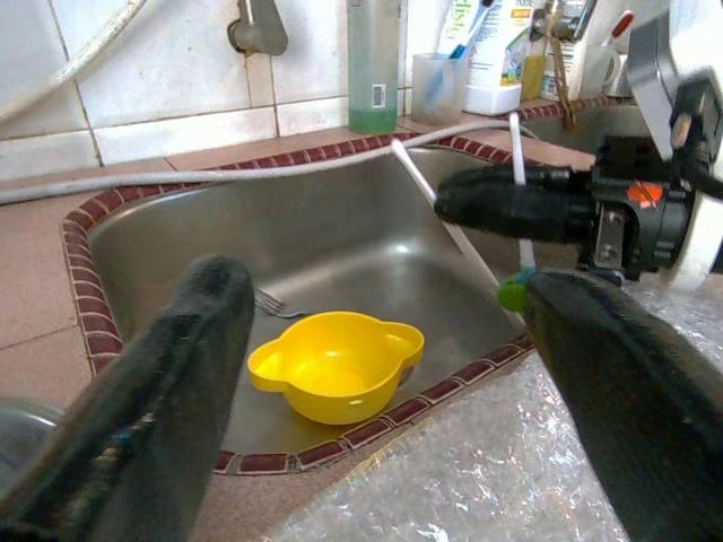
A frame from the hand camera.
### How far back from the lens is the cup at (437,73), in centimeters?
Approx. 56.7 centimeters.

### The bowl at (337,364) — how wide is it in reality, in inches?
Approx. 4.4 inches.

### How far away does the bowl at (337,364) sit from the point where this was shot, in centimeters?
Approx. 38.5 centimeters.

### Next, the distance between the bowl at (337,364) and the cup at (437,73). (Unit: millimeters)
Approx. 392 millimeters.

